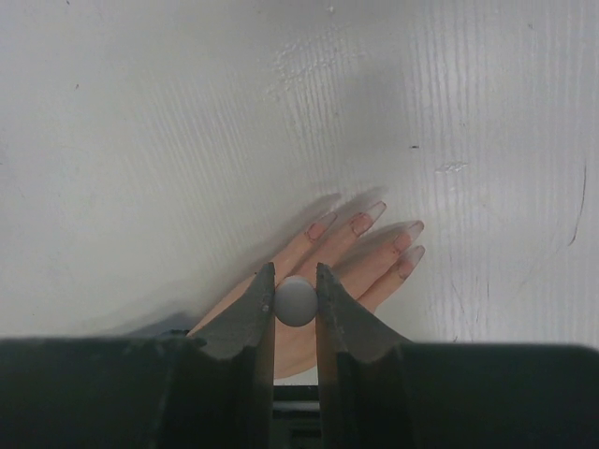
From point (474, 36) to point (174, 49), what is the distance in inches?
6.35

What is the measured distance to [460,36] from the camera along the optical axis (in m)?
0.178

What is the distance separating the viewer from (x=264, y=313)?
0.094 m

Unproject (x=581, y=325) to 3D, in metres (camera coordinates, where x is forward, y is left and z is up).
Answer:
(0.229, -0.178, -0.061)

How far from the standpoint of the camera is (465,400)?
0.031 m

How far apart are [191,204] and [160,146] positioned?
42mm

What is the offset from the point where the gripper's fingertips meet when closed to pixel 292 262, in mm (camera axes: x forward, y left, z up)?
(69, 4, -2)

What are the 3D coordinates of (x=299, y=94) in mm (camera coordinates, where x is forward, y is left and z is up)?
(205, 1, 76)

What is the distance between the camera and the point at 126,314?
308mm

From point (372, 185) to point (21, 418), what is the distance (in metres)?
0.204

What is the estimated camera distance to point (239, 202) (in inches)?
9.50

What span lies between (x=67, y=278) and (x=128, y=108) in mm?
164

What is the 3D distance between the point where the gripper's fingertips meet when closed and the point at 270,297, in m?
0.042

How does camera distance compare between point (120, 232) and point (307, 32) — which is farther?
point (120, 232)

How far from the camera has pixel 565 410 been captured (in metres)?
0.030

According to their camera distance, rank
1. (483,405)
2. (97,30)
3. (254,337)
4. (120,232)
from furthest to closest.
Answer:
(120,232) > (97,30) > (254,337) > (483,405)

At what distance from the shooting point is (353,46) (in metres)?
0.190

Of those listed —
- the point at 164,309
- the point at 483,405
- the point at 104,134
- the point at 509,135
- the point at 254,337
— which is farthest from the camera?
the point at 164,309

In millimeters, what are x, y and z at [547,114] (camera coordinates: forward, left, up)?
(185, -126, 59)

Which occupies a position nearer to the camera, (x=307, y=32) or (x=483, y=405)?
(x=483, y=405)

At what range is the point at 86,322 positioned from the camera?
322 millimetres

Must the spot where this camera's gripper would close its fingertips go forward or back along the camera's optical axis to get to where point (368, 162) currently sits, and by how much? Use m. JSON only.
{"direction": "forward", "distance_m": 0.064}

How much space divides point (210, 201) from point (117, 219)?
0.256 ft

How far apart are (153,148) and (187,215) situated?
49 mm

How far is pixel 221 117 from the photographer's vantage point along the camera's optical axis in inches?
8.65

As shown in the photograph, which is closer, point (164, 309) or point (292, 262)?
point (292, 262)

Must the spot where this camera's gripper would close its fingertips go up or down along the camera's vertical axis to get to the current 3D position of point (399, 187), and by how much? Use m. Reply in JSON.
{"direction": "up", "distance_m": 0.042}
